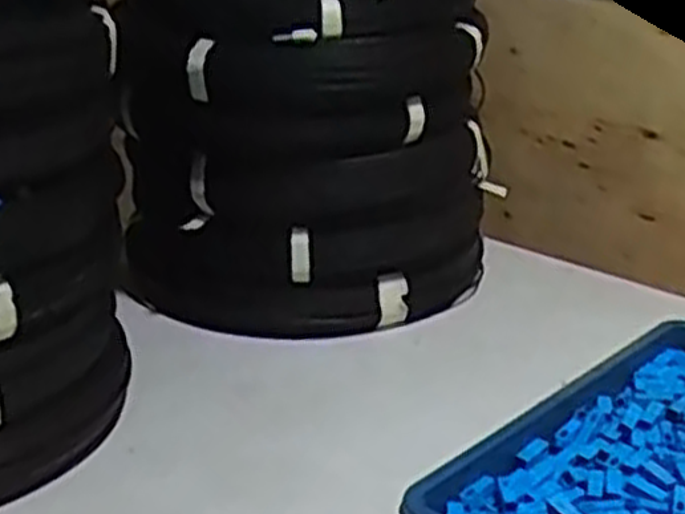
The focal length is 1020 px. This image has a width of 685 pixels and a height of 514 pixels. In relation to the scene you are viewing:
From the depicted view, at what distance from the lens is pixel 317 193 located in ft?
2.477

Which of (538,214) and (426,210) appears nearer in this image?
(426,210)

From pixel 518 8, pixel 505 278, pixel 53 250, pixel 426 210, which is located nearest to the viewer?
pixel 53 250

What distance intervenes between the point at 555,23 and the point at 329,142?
361 mm

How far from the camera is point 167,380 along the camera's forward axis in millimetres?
715

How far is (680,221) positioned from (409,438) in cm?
43.2

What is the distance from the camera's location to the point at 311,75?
2.376 feet

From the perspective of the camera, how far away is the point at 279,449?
0.657m

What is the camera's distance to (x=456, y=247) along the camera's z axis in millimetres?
829

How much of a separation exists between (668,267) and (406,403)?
1.287 ft

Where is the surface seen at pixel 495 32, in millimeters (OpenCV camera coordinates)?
(155, -227, 1035)

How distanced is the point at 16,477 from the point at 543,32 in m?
0.672

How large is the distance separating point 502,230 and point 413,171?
14.41 inches

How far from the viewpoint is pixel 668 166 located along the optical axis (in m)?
0.965

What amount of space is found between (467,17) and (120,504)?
0.451 m

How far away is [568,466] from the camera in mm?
597

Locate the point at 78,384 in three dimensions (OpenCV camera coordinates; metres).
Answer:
(-0.160, 0.077, 0.617)

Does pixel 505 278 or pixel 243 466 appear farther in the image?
pixel 505 278

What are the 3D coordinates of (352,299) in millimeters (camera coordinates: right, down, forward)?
(8, 33, 781)

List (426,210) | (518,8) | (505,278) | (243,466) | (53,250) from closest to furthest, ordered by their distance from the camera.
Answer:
(53,250)
(243,466)
(426,210)
(505,278)
(518,8)

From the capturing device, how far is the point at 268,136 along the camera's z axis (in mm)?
740

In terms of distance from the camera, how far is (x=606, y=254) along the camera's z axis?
1027 mm

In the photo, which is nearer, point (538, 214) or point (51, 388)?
point (51, 388)
